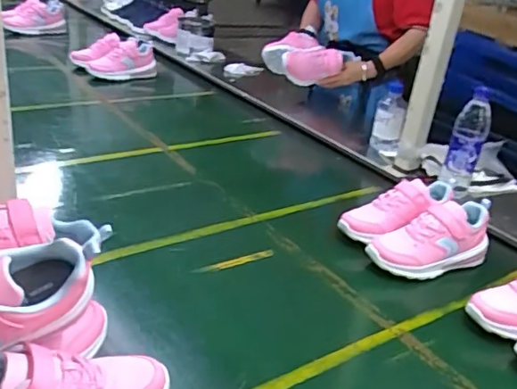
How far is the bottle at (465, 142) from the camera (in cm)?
113.8
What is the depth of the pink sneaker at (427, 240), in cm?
93.3
